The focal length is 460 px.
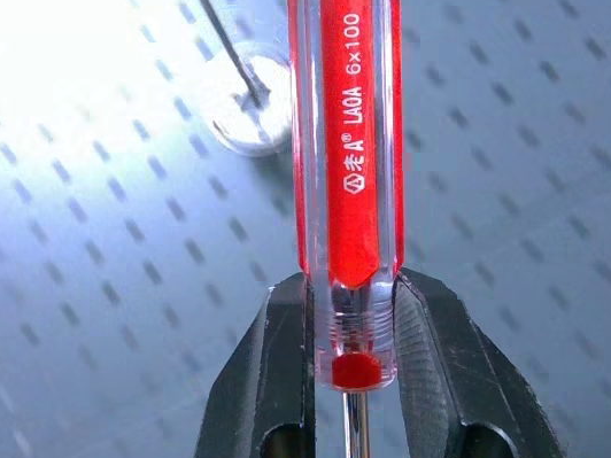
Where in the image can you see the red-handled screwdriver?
[345,129]

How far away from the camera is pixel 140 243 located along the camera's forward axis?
0.890 feet

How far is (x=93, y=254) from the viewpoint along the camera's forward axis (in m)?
0.27

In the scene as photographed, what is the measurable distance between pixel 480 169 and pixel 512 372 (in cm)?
20.3

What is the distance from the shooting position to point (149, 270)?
0.876 ft

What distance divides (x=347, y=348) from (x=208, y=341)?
0.565ft

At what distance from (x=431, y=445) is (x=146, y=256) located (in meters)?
0.23

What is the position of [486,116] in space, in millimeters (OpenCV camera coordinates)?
(101, -63, 255)

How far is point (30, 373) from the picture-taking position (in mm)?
266

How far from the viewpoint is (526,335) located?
23.2cm

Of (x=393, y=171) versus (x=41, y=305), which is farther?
(x=41, y=305)

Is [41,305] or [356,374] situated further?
[41,305]

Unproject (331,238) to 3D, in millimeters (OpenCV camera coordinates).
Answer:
(5, 2, 97)

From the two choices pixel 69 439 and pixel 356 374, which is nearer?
pixel 356 374

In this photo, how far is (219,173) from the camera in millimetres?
271

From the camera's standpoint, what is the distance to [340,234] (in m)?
0.10

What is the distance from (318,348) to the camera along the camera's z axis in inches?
3.95

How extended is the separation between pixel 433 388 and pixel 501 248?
0.641 feet
